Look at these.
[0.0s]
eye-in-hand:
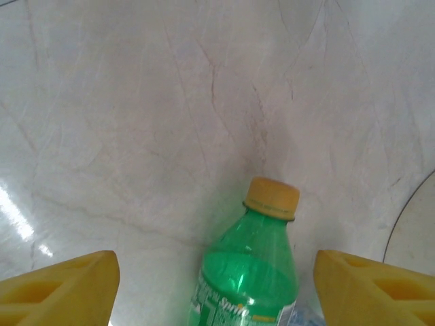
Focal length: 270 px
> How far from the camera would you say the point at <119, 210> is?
6.7 inches.
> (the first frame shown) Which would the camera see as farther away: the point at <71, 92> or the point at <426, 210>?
The point at <426, 210>.
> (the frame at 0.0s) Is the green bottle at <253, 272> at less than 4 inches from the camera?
No.
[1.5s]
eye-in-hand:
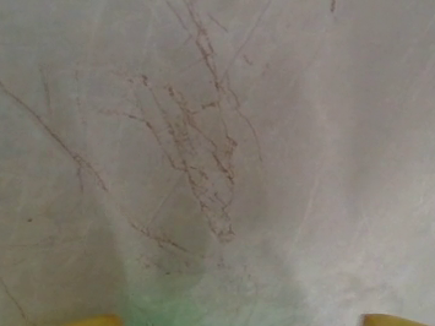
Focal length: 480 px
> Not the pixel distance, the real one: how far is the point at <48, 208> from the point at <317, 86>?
2.1 inches.
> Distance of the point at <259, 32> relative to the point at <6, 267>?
2.4 inches.
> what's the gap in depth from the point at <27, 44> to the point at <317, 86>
0.8 inches.
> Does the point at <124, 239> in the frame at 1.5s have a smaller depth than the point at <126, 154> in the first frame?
Yes.
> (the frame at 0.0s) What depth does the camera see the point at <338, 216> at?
8.6 inches.
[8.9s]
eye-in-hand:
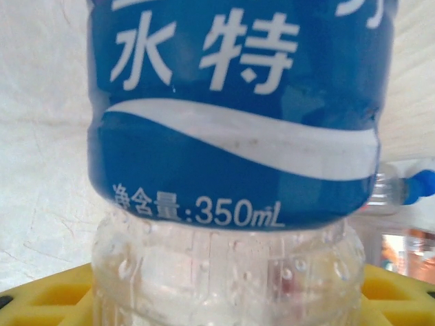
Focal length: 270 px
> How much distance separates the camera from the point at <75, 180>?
8.8 inches.
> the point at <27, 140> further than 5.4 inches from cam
Yes.
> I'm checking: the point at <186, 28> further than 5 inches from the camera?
No.
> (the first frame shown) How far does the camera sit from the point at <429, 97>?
8.8 inches.
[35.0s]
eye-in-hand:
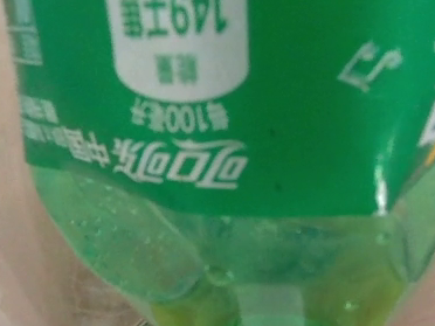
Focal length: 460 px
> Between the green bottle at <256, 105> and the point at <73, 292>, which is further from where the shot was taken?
The point at <73, 292>.
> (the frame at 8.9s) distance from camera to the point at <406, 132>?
8.1 inches.
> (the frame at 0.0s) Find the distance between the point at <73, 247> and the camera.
6.5 inches.
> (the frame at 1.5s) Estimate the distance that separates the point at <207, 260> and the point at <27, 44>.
2.1 inches.
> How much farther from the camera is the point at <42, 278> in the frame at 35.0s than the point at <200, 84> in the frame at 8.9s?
8.7 inches.
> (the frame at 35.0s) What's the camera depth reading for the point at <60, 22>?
2.2 inches.
